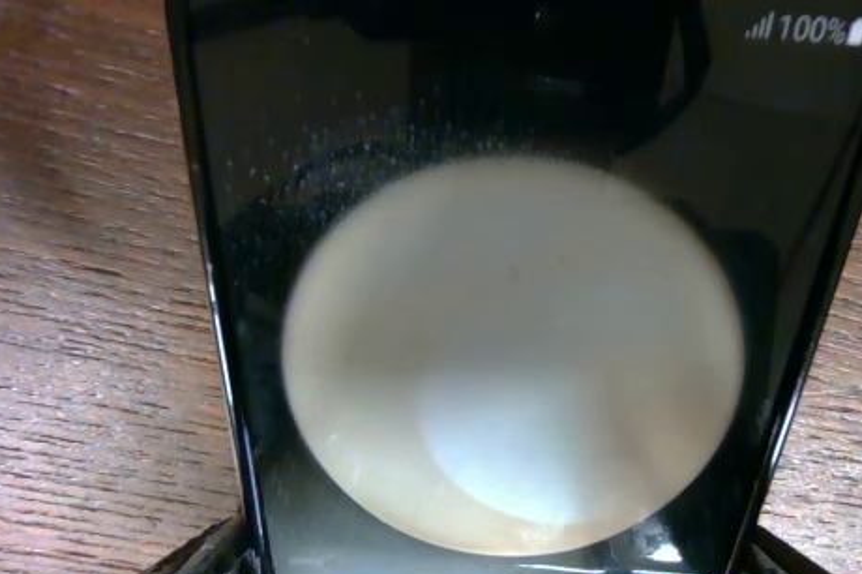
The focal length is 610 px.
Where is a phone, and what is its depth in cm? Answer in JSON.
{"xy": [718, 100], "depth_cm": 6.2}
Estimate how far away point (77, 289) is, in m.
0.079
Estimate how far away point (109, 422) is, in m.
0.088
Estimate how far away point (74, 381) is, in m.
0.085
